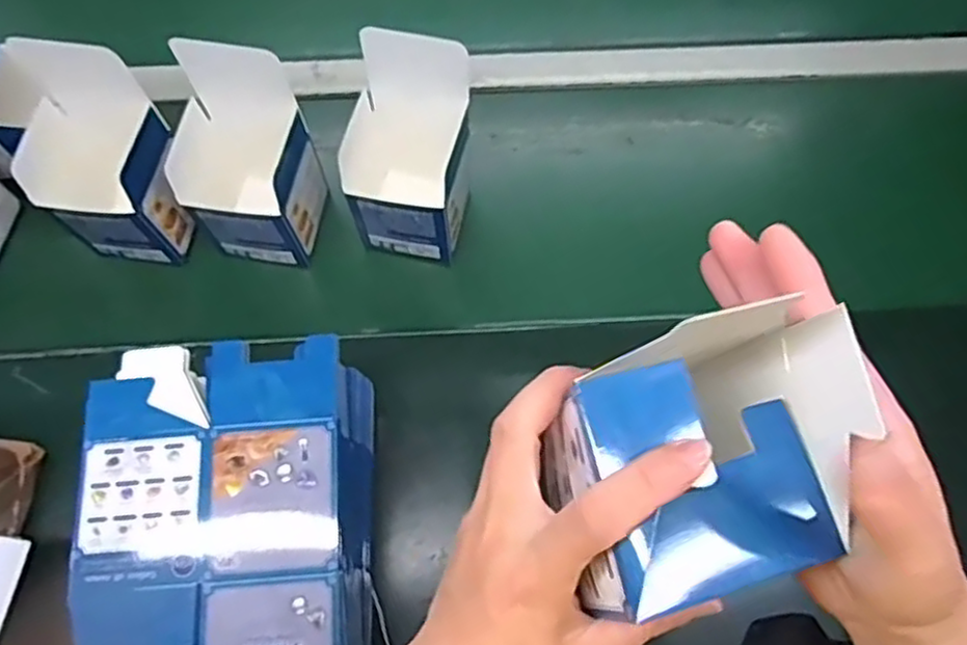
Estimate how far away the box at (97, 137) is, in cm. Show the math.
Edges: (100, 46), (100, 253)
Actual span ≈ 16.6 cm
Span in pixels = 253 - 46 = 207 px
Focal length ≈ 720 px
Depth = focal length × actual span / span in pixels = 720 × 16.6 / 207 = 57.7 cm
